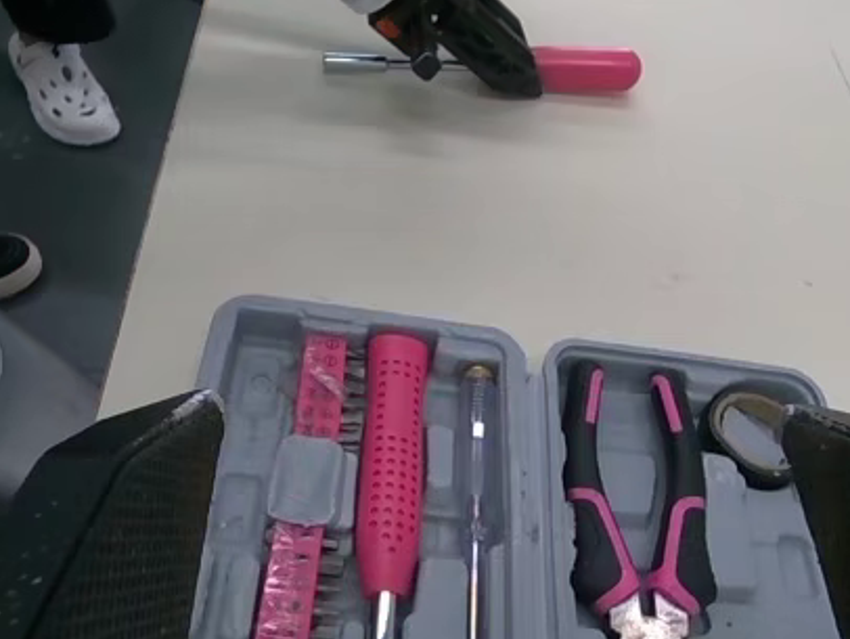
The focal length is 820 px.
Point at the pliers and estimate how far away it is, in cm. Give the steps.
Location: (645, 610)
Endpoints: (575, 588), (713, 579)
Apparent span = sqrt((713 - 575)^2 + (588 - 579)^2) = 138 px
Real span: about 4.7 cm
Distance from the camera = focal length * real span / apparent span = 820 * 4.7 / 138 = 27.9 cm
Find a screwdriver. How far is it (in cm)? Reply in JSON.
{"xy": [572, 68], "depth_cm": 44.2}
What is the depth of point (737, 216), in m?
0.419
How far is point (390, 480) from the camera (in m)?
0.281
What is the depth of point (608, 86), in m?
0.452
